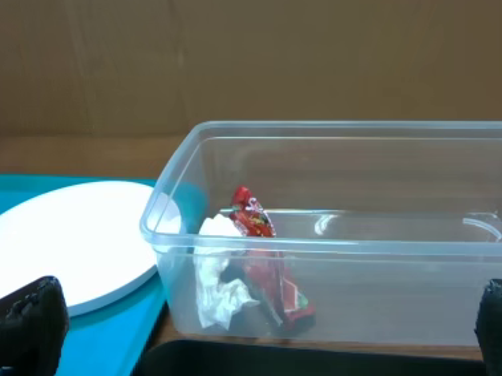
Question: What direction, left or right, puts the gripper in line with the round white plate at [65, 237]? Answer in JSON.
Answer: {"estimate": "left"}

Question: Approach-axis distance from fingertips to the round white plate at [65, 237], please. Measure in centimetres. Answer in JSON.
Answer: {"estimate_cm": 26.3}

